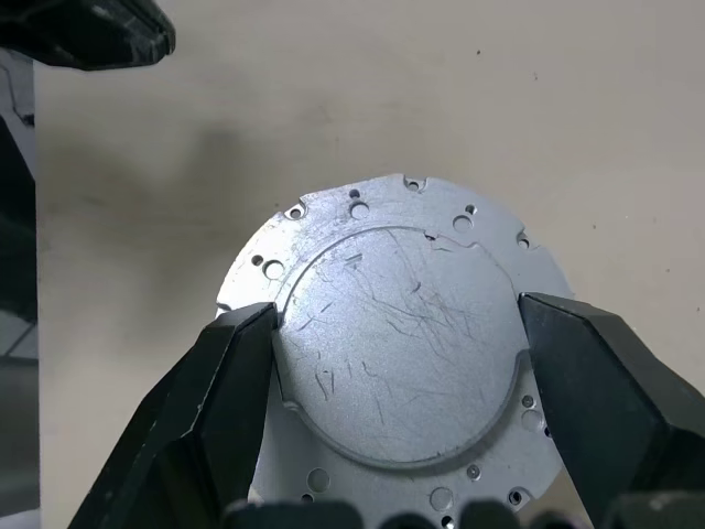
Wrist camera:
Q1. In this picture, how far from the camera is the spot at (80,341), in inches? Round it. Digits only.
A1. 6

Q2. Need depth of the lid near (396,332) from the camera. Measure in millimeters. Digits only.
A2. 95

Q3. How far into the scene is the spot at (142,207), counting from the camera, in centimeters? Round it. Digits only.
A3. 18

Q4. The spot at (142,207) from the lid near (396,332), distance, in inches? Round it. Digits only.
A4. 5

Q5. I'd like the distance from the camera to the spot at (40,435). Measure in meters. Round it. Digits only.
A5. 0.14

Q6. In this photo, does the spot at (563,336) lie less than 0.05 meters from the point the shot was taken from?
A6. no

